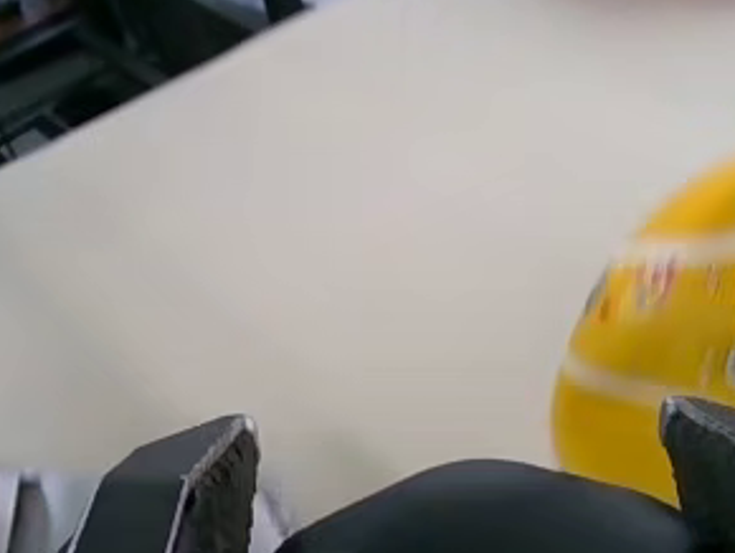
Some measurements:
Camera-to-spot at pixel [249, 490] range? A rough figure will do. Use a full sentence.
From the lens, the spot at pixel [249, 490] is about 4 inches away.
Camera-to-spot at pixel [561, 478] range? A rough figure will do. Use a full sentence.
From the lens, the spot at pixel [561, 478] is about 3 inches away.
Camera-to-spot at pixel [409, 518] range? A rough figure will do. Use a full sentence.
From the lens, the spot at pixel [409, 518] is about 3 inches away.
Camera-to-spot at pixel [515, 498] range? A rough figure will do. Use a full sentence.
From the lens, the spot at pixel [515, 498] is about 3 inches away.
Camera-to-spot at pixel [693, 366] range? A rough figure will do. Use a full sentence.
From the lens, the spot at pixel [693, 366] is about 13 inches away.
Camera-to-spot at pixel [721, 338] range? A rough figure will do. Use a full sentence.
From the lens, the spot at pixel [721, 338] is about 13 inches away.
From the spot at pixel [688, 544], how far is the spot at pixel [409, 518]? A rough figure will do. Use a full sentence.
The real-world distance between the spot at pixel [688, 544] and the spot at pixel [409, 518] is approximately 1 inch.
